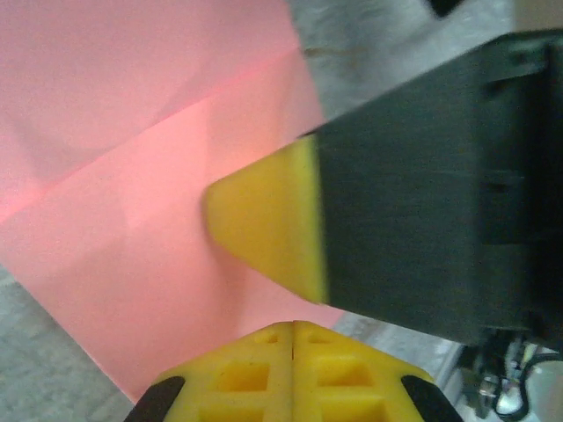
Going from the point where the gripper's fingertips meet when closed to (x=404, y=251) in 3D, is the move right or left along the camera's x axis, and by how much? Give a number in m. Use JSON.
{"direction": "right", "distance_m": 0.022}

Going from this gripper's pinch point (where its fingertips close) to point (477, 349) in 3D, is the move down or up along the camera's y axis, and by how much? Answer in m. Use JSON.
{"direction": "down", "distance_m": 0.060}

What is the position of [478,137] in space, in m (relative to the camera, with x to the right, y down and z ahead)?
(0.035, -0.013, 0.062)

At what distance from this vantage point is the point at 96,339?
3.21 inches

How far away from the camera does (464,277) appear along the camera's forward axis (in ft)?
0.218

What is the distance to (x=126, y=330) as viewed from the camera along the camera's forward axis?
3.39 inches

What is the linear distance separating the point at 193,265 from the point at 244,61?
6.0cm

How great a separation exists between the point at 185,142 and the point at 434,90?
0.061 metres

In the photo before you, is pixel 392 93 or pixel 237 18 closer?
pixel 392 93

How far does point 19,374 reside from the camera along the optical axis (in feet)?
0.238

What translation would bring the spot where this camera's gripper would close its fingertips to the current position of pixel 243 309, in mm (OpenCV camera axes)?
(-15, -4, 16)

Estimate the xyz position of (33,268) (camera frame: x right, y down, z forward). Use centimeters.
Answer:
(-5.3, 1.2, 7.2)

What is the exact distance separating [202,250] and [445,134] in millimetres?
68

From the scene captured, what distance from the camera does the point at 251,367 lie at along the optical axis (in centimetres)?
7.1

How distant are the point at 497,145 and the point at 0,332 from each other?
0.109 meters

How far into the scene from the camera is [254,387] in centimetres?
7.2

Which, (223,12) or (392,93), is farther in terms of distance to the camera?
(223,12)

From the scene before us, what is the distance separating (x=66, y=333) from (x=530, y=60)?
0.373 feet

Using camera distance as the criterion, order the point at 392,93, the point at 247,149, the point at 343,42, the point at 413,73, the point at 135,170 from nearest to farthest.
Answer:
1. the point at 392,93
2. the point at 135,170
3. the point at 247,149
4. the point at 343,42
5. the point at 413,73

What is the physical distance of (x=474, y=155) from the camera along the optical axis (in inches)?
2.46

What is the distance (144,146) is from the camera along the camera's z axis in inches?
3.32

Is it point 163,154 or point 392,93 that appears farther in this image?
point 163,154

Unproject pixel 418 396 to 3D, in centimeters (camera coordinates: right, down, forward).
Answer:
(2.2, 3.1, 5.6)

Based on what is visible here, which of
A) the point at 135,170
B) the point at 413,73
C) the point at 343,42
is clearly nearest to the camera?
the point at 135,170

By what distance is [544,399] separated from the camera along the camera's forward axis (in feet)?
1.216

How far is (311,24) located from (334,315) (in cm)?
10.9

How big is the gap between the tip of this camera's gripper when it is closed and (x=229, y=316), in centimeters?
2.3
